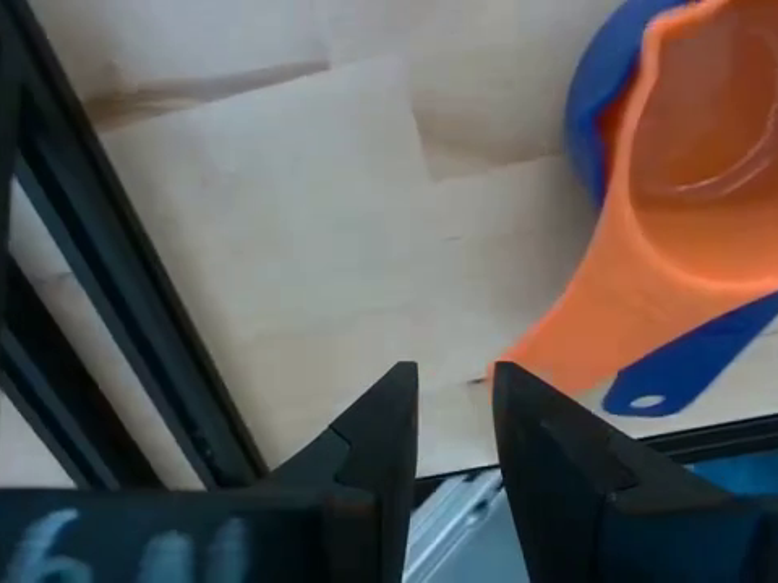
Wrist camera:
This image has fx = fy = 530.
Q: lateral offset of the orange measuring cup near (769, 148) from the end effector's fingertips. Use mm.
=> 103 mm to the right
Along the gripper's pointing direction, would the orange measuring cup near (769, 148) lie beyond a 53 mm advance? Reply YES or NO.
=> YES
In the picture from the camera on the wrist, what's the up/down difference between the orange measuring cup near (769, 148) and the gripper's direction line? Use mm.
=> 43 mm up
